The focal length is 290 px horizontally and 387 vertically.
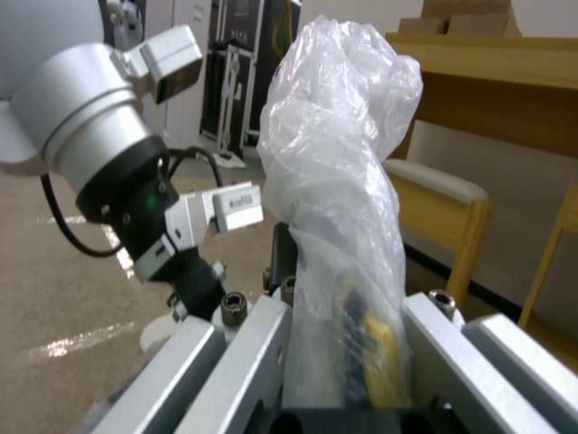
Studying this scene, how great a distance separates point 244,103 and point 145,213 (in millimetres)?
2595

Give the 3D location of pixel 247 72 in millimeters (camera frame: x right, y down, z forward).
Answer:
(-386, -958, 2626)

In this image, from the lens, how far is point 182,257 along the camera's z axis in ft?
0.688

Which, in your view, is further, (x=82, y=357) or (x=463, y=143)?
(x=463, y=143)

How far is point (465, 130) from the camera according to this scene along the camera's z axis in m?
1.397

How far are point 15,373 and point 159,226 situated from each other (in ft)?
2.026

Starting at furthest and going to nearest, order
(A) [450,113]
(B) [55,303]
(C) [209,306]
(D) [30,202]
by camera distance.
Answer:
(A) [450,113]
(D) [30,202]
(B) [55,303]
(C) [209,306]

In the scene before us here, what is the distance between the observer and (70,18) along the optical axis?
0.616ft

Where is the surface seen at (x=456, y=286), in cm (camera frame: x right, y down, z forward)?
(52.4, 16.7, 92.9)

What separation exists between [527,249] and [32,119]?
5.338 ft

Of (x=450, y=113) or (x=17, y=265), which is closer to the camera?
(x=17, y=265)

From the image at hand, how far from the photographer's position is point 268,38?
2.753m

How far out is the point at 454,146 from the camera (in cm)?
147.1

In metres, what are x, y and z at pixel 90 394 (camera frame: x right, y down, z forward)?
(-0.394, 0.262, 0.571)

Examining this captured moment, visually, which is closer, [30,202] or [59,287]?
[59,287]

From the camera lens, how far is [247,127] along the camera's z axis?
2764 millimetres

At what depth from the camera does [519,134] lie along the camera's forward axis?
1.244m

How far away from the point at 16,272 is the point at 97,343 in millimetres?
353

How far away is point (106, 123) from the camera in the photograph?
19.4 centimetres

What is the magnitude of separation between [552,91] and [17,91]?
4.667 feet

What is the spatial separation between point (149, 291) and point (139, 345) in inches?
7.60

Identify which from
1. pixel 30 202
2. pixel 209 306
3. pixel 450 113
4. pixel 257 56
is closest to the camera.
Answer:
pixel 209 306

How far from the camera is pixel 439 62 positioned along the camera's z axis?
112.8 cm
